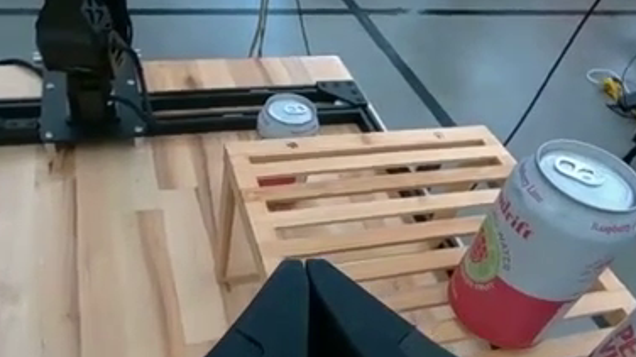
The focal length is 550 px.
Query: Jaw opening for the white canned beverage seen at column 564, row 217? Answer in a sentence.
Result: To fit around the white canned beverage seen at column 564, row 217, the fingers should spread 6.4 centimeters.
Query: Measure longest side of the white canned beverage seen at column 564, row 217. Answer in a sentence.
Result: Measured along its longest side, the white canned beverage seen at column 564, row 217 is about 13.0 centimeters.
